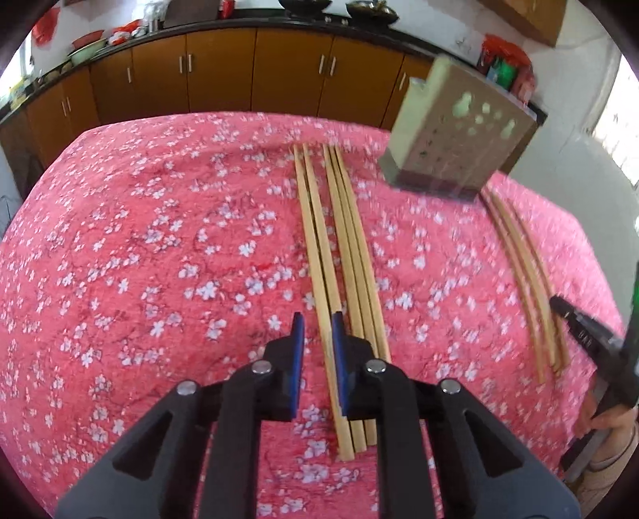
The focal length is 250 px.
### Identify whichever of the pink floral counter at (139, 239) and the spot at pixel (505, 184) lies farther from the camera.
the spot at pixel (505, 184)

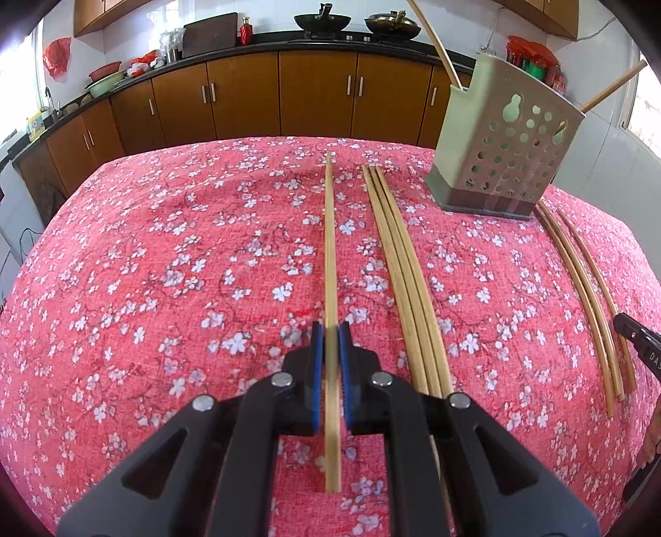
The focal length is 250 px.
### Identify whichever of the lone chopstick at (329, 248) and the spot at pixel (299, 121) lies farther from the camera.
the spot at pixel (299, 121)

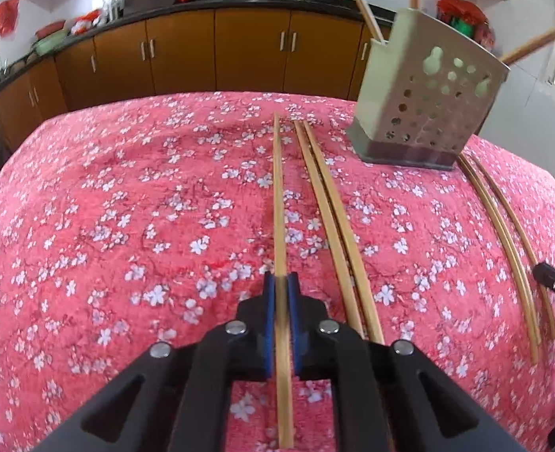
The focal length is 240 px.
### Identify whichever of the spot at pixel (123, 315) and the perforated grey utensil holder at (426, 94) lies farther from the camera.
the perforated grey utensil holder at (426, 94)

